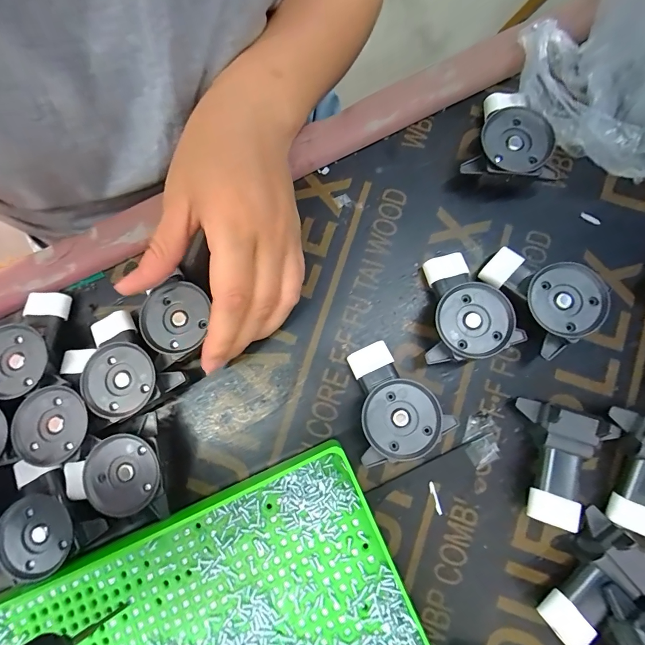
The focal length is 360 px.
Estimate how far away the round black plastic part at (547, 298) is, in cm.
21.5
